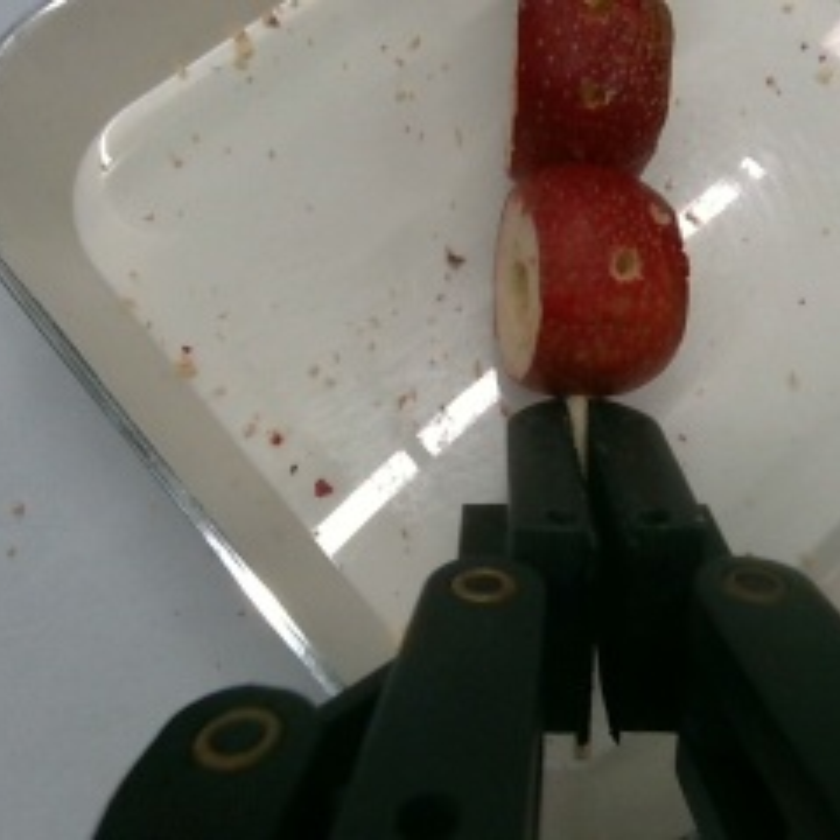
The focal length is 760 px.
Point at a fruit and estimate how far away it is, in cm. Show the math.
Location: (593, 260)
Edge pixels: (591, 166), (591, 393)
Span in the image = 393 - 166 = 227 px
Physical span ~ 2.7 cm
Depth = focal length * physical span / span in the image = 760 * 2.7 / 227 = 9.0 cm
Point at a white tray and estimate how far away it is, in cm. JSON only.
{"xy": [232, 183], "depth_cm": 12.7}
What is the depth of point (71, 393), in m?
0.120
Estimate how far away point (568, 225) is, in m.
0.087
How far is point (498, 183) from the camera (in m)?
0.128
